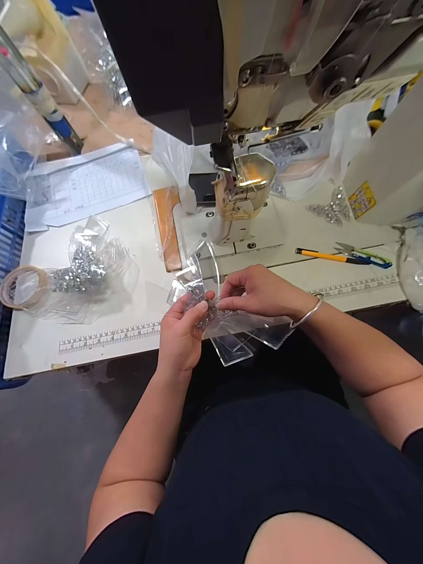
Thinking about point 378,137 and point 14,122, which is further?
point 14,122

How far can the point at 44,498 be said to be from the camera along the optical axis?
0.960 meters

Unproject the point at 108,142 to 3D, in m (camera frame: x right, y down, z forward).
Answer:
(-0.291, -0.394, 0.596)

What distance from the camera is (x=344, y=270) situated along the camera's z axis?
1.383 ft

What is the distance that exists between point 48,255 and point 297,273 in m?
0.572

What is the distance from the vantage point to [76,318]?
0.410 m

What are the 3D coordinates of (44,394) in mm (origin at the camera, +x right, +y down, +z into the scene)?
(-815, 552, 1033)

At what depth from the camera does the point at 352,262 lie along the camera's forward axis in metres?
0.414

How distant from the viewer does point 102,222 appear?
0.483 meters

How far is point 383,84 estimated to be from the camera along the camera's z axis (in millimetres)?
161

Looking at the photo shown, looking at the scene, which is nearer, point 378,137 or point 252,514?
point 252,514

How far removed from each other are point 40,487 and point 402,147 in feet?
5.547

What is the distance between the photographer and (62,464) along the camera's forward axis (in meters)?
0.993

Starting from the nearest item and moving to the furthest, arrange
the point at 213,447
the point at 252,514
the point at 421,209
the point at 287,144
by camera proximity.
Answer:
the point at 252,514, the point at 213,447, the point at 421,209, the point at 287,144

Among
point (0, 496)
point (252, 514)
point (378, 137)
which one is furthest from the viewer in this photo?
point (0, 496)

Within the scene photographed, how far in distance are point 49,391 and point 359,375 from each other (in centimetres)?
130.1

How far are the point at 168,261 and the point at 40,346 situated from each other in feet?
0.933

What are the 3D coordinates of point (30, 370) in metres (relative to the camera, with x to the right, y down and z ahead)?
(-0.328, 0.161, 0.384)

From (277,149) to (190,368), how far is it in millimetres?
509

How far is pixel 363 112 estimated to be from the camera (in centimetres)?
32.3

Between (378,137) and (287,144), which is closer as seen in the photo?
(378,137)

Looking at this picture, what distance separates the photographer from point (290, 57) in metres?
0.116

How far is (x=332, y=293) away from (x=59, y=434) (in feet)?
4.434
